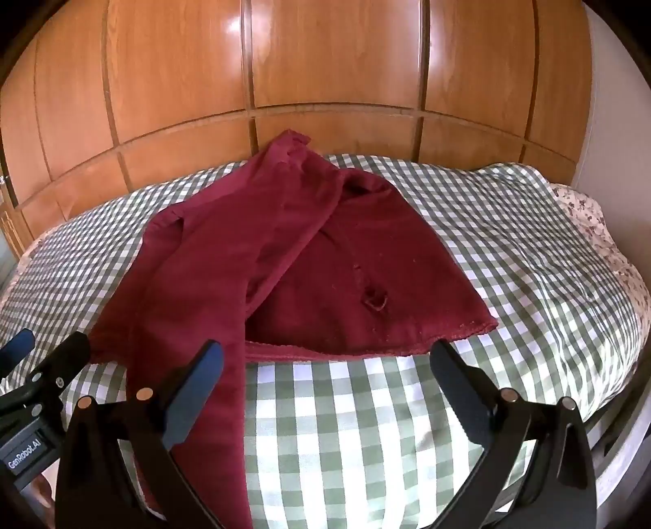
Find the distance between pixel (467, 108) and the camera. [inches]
18.9 in.
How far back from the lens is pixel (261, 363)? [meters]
I'd say 0.192 m.
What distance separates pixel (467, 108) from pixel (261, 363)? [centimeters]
Estimated: 72.2 cm.
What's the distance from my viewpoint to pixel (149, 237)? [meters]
Approximately 0.324 m.
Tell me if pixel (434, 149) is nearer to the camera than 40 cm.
no
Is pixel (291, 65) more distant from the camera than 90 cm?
no
